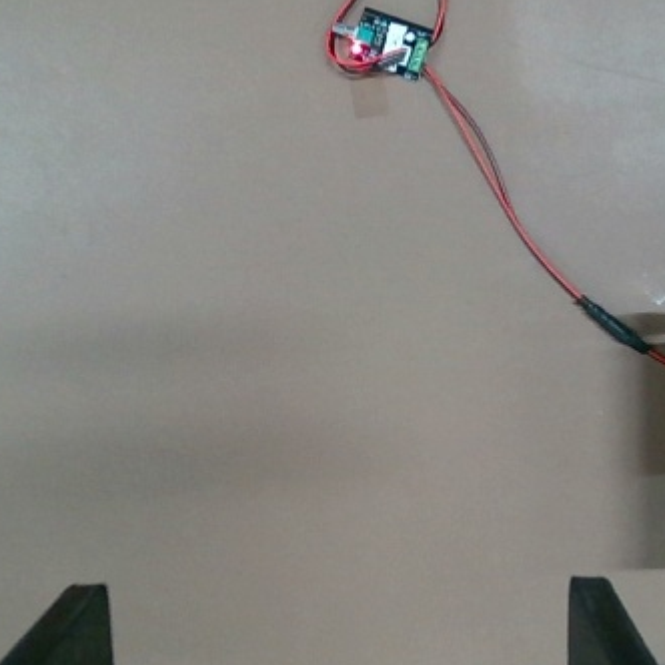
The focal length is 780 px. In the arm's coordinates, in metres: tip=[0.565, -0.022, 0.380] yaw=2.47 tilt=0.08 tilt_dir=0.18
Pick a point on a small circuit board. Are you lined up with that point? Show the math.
Small circuit board: at (383, 35)
Spot straight below the gripper: (407, 312)
Offset right in the picture: about -0.013 m
Offset up in the picture: about 0.188 m
Picture right, in the arm's axes = (cos(yaw), sin(yaw)) = (cos(2.47), sin(2.47)) = (-0.783, 0.622)
Picture up, in the arm's axes = (-sin(yaw), cos(yaw)) = (-0.622, -0.783)
Move = offset right * picture right + offset up * picture up = -0.013 * (-0.783, 0.622) + 0.188 * (-0.622, -0.783) = (-0.107, -0.155) m
Target = tip + move = (0.565, -0.022) + (-0.107, -0.155) = (0.458, -0.177) m
Length of the move = sqrt((-0.107)^2 + (-0.155)^2) = 0.188 m
Lined up (within 0.02 m)? 0.188 >= 0.02, so no
